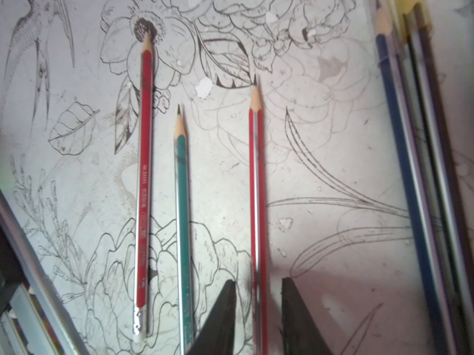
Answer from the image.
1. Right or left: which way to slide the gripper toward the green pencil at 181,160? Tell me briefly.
left
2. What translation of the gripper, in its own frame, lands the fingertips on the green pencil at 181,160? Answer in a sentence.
Move 0.045 m left, 0.043 m up and 0.047 m forward.
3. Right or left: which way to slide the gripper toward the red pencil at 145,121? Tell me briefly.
left
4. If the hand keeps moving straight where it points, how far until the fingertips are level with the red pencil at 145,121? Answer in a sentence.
It's 0.067 m.
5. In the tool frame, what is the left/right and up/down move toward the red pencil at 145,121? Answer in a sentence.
Aligning the claw with the red pencil at 145,121 in the gripper's own frame takes 0.072 m left and 0.059 m up.
